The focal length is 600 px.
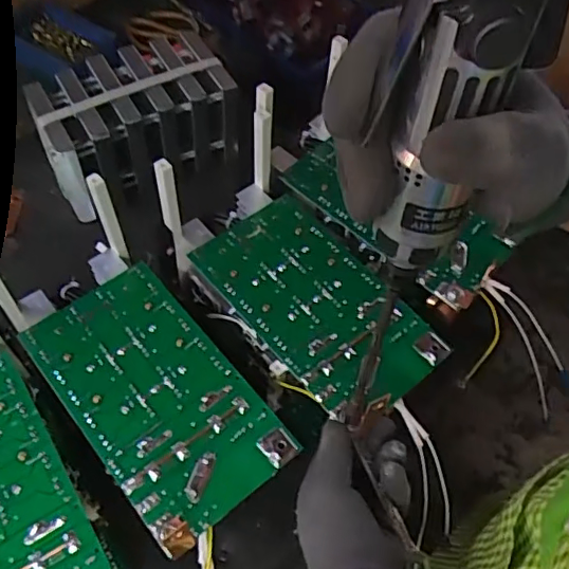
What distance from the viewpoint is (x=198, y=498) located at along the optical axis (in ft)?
1.446

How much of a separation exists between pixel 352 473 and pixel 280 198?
285mm

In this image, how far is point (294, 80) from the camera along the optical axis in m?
1.753

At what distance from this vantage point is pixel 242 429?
0.470 meters

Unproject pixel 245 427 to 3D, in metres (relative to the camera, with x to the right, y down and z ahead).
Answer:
(-0.030, 0.113, 0.471)

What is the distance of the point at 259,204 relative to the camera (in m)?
0.617

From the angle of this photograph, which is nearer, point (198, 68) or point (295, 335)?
point (295, 335)

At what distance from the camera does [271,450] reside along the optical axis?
46.2cm

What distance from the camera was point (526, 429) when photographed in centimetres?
141.7

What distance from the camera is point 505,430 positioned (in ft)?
4.655

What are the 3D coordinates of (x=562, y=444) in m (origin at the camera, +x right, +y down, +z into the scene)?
(0.661, 0.381, 1.423)

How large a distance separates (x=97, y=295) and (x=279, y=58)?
1.393 metres

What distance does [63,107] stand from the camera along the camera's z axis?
0.682 m

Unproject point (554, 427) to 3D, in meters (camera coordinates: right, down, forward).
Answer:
(0.642, 0.341, 1.421)

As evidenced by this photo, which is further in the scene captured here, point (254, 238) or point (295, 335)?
point (254, 238)

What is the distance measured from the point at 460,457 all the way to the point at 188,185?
3.264 ft

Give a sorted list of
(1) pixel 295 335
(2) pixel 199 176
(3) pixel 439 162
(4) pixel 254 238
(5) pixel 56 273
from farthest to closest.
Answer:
(2) pixel 199 176 → (5) pixel 56 273 → (4) pixel 254 238 → (1) pixel 295 335 → (3) pixel 439 162

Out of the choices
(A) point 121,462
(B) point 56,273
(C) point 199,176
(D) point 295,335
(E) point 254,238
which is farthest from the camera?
(C) point 199,176

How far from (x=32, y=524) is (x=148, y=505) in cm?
8.1

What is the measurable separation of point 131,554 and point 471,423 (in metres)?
1.072

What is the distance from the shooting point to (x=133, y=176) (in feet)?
2.443

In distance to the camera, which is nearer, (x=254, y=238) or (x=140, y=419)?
(x=140, y=419)

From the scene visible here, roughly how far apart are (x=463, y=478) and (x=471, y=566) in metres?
0.999
